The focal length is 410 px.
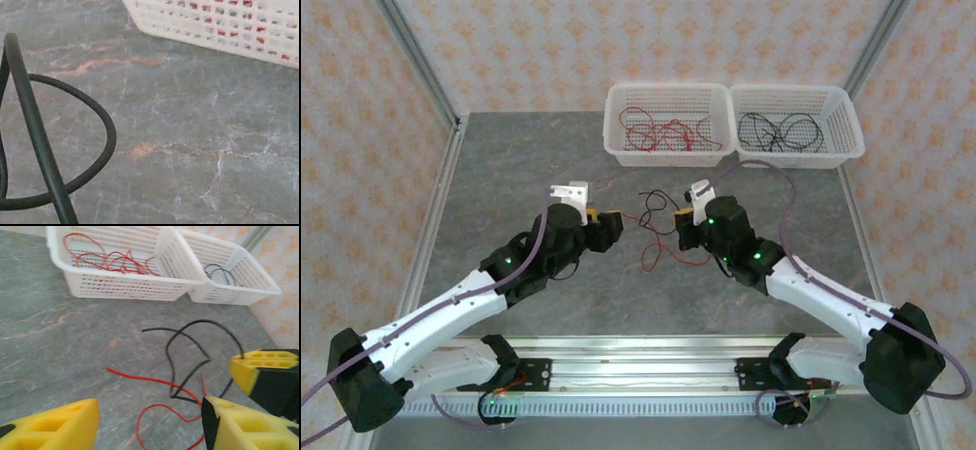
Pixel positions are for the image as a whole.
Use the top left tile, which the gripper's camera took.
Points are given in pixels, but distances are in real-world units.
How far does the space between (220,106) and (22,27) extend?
232mm

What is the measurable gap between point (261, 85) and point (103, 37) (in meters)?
0.160

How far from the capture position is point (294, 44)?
32.4 cm

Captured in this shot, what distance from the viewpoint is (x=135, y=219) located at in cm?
28.7

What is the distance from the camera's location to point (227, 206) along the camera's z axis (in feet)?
0.949

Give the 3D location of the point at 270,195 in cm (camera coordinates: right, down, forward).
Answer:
(8.4, 5.9, 29.3)

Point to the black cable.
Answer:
(57,182)

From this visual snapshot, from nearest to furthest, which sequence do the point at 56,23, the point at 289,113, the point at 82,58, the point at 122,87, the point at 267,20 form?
the point at 267,20
the point at 289,113
the point at 122,87
the point at 82,58
the point at 56,23

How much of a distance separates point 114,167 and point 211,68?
0.422ft

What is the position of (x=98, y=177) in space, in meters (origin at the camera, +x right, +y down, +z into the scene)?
(-0.040, 0.051, 0.311)

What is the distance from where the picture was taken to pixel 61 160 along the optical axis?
32.3cm

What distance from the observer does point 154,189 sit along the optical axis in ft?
0.989

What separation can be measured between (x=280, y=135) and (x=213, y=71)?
0.276 ft

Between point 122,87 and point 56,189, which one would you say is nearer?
point 56,189

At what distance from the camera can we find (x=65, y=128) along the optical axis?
1.126 feet

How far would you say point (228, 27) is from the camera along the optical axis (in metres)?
0.336

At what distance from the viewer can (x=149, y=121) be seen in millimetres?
341

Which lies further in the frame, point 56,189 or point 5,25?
point 5,25
